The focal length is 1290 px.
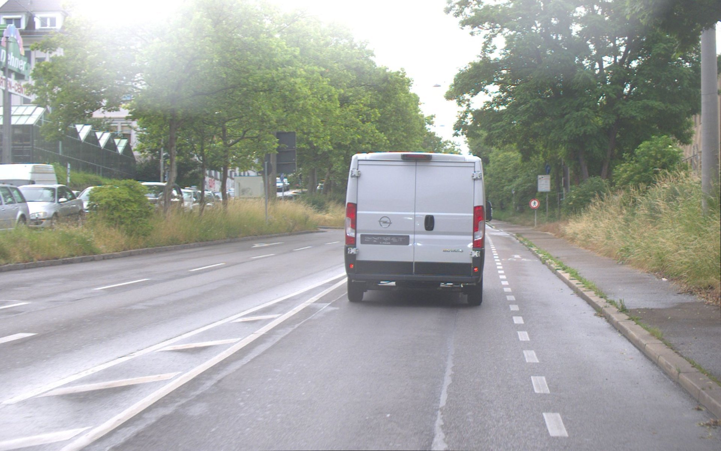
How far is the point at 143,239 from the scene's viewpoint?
35661 millimetres

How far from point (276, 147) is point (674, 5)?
1356 inches

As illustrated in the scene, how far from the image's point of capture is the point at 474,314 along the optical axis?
1705cm

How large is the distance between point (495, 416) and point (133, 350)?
4682mm

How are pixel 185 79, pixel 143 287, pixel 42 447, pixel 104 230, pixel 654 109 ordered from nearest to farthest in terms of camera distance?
pixel 42 447 < pixel 143 287 < pixel 104 230 < pixel 185 79 < pixel 654 109

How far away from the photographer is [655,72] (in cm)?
5709

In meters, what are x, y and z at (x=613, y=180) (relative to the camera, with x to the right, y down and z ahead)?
(10.33, -1.64, 52.12)

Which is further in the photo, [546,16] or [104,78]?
[546,16]

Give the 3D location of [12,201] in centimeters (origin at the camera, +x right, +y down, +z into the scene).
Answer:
(-829, -47, 3084)

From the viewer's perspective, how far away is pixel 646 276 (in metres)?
23.9

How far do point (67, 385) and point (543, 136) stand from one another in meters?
56.2

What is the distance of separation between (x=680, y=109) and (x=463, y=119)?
34.0ft

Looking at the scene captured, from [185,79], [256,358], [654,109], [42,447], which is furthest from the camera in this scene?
[654,109]

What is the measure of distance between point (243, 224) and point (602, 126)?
17.7 m

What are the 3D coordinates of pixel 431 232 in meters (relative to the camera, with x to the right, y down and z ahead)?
(1.02, 0.16, 17.90)

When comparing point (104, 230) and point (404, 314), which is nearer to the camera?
point (404, 314)

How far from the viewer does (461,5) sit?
199ft

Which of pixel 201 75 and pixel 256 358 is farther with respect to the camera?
pixel 201 75

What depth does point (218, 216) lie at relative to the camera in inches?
1815

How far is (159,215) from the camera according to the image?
1487 inches

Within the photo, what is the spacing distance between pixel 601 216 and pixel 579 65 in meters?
16.2

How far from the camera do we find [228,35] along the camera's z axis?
39.2 metres

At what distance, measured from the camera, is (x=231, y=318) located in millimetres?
15721
